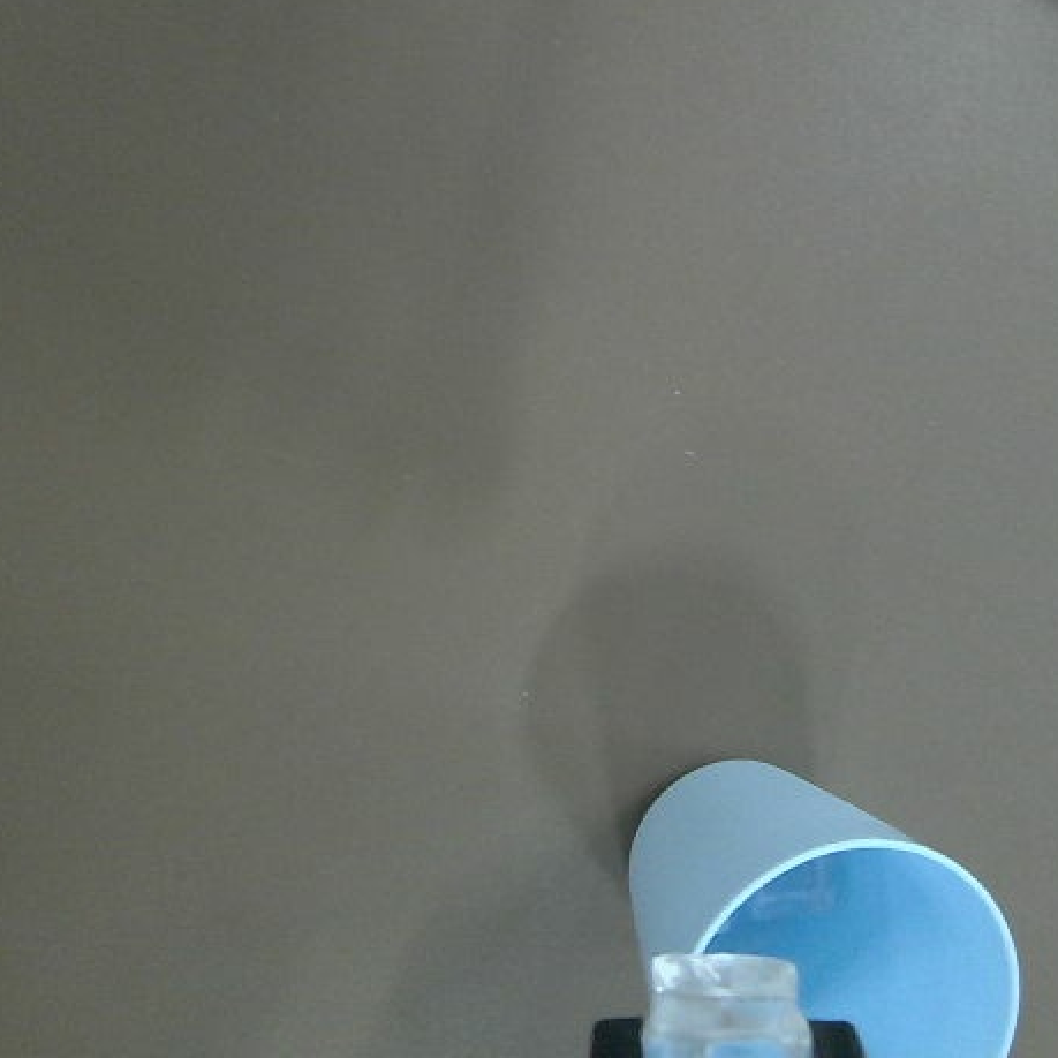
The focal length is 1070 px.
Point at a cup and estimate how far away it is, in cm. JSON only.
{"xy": [752, 863], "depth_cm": 22.0}
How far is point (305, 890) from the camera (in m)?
0.271
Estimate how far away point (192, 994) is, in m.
0.267
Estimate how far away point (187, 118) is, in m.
0.248
